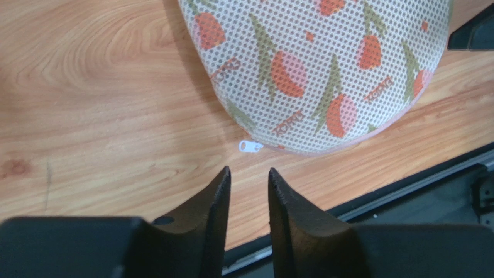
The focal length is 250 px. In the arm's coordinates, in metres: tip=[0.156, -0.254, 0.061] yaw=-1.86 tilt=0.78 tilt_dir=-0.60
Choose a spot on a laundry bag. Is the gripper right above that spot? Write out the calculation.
Laundry bag: at (319, 69)
Spot straight below the gripper: (230, 156)
Gap right in the image ≈ 0.046 m
Gap up in the image ≈ 0.063 m
Image right, in the arm's axes = (cos(yaw), sin(yaw)) = (cos(-1.86), sin(-1.86)) = (-0.285, -0.958)
Image up, in the arm's axes = (-sin(yaw), cos(yaw)) = (0.958, -0.285)
Move = gap right × image right + gap up × image up = 0.046 × (-0.285, -0.958) + 0.063 × (0.958, -0.285) = (0.047, -0.062) m
Target = tip + move = (0.156, -0.254) + (0.047, -0.062) = (0.203, -0.316) m
Length of the move = √(0.047² + (-0.062)²) = 0.078 m
Lined up (within 0.02 m)? 0.078 ≥ 0.02, so no
